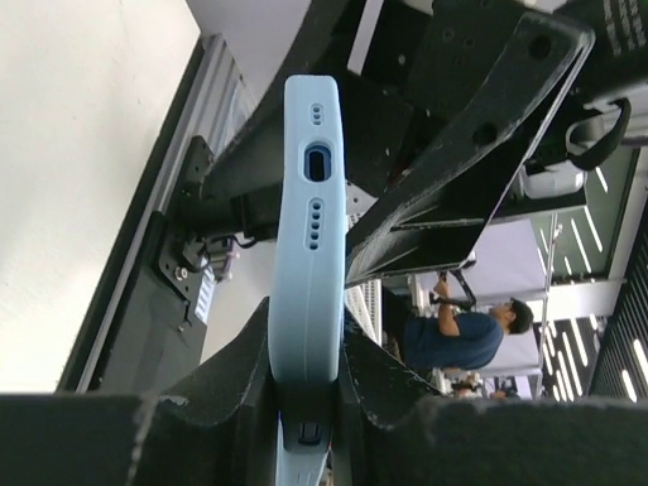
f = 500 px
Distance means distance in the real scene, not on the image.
A straight line from the spot at pixel <417, 35> to the spot at pixel <234, 75> would be 575 mm long.
The camera sees the spot at pixel <417, 35> at a depth of 219 mm.
In camera coordinates, the spot at pixel <282, 355> has a depth of 86 mm.
